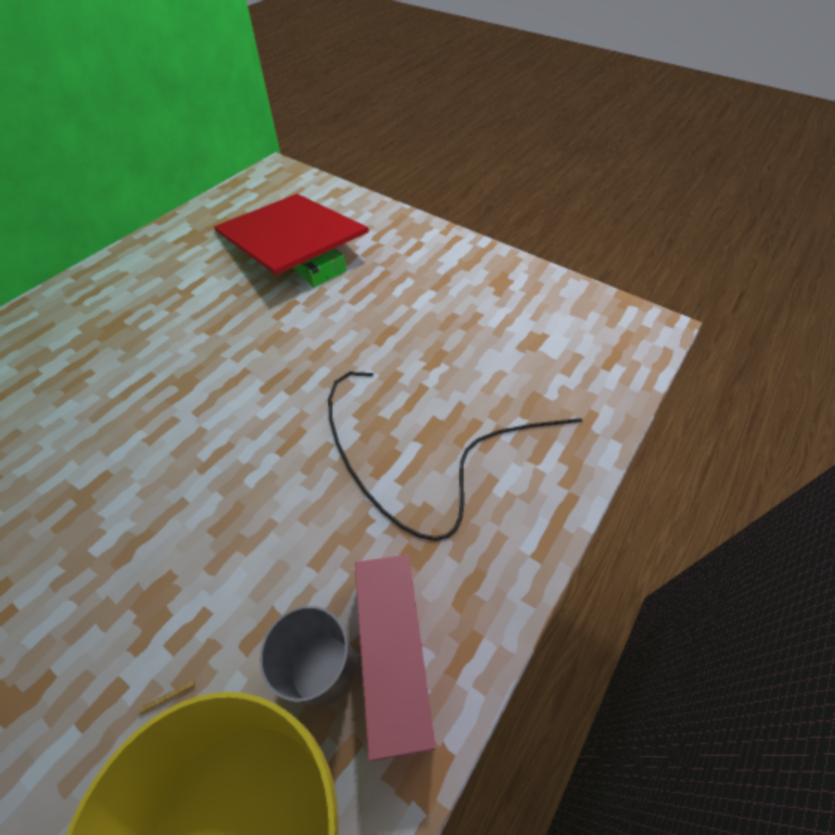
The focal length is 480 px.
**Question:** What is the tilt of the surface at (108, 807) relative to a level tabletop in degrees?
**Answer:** 84

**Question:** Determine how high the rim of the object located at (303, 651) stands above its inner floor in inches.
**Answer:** 3.6

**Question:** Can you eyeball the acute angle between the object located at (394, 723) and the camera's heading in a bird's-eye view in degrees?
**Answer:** 9

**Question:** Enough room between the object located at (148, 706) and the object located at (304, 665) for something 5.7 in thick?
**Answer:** nope

